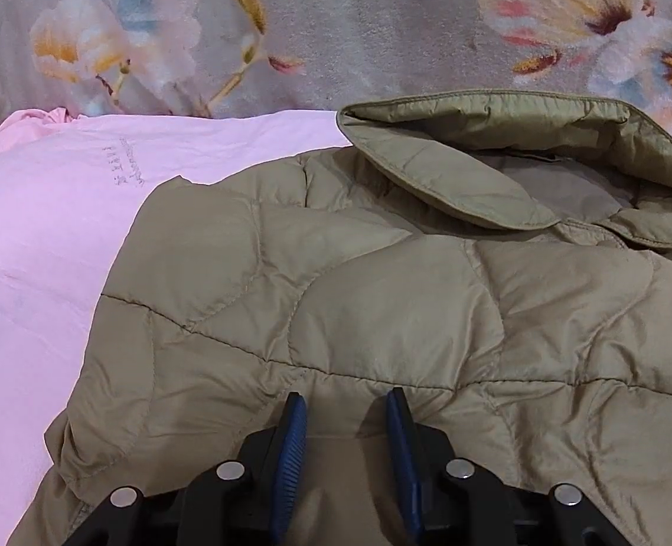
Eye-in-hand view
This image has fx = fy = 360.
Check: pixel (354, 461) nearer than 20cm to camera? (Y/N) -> Y.
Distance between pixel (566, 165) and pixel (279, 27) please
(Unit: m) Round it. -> ~0.28m
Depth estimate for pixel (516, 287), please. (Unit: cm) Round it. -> 13cm from the camera.
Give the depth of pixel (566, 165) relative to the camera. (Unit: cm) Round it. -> 21cm.
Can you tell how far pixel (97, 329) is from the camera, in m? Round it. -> Estimated at 0.12m.
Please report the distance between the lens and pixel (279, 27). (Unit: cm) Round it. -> The depth is 29cm.
